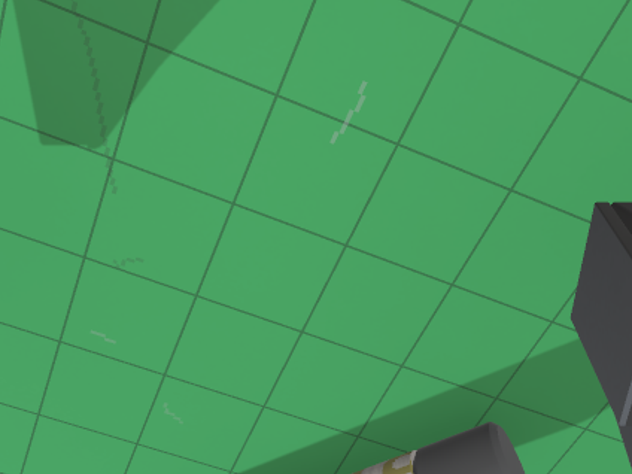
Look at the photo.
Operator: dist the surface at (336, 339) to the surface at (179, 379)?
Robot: 2.7 cm
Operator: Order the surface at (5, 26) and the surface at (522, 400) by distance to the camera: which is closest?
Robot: the surface at (5, 26)
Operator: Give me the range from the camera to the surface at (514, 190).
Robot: 8.9 cm
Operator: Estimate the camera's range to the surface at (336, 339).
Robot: 10.4 cm
